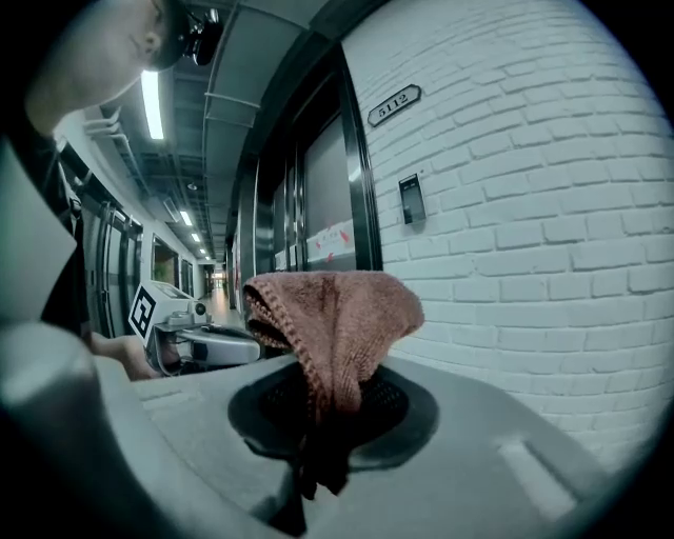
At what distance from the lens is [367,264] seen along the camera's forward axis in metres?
0.58

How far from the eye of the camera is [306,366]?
6.7 cm

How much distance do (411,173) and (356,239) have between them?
0.31 meters

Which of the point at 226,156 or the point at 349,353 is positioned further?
the point at 226,156

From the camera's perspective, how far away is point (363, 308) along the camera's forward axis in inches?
3.19

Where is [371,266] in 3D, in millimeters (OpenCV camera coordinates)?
(118, -6, 563)

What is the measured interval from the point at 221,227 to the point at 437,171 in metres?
5.48

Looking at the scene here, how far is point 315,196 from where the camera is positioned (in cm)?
124.9

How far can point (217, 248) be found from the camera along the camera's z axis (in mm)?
4660

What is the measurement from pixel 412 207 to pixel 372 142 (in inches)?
15.18

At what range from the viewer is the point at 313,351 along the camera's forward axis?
0.231 ft

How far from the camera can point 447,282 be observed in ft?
1.32

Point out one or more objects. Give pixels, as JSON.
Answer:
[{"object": "cloth", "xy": [338, 304]}]

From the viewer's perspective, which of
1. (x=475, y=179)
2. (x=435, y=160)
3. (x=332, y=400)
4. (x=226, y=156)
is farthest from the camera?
(x=226, y=156)

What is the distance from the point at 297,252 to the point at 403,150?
3.852 feet

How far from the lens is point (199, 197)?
279.3 centimetres

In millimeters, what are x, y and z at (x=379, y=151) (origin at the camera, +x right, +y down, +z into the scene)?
(168, -479, 551)

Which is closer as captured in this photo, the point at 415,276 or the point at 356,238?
the point at 415,276
